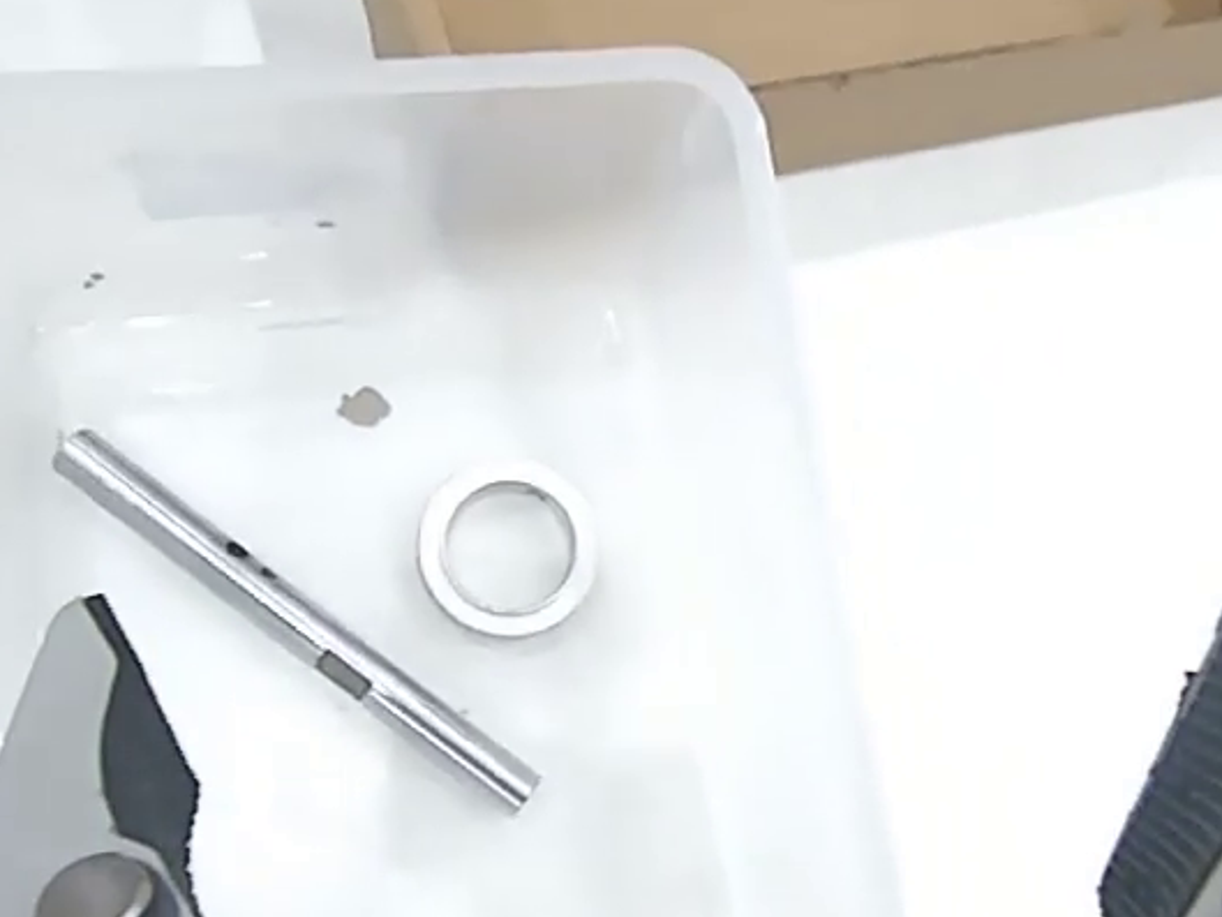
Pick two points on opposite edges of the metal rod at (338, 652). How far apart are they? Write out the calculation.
Actual span ≈ 15.4 cm
Edge pixels: (60, 441), (527, 796)
Span in pixels = √((527 - 60)² + (796 - 441)²) = 587 px
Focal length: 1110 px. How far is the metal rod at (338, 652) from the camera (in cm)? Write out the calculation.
Distance from the camera = focal length · actual span / span in pixels = 1110 · 15.4 / 587 = 29.1 cm
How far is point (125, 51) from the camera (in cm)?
32.3
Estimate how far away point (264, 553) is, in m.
0.30
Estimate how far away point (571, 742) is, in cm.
31.7
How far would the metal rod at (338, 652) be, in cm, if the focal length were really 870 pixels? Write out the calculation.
Distance from the camera = focal length · actual span / span in pixels = 870 · 15.4 / 587 = 22.8 cm
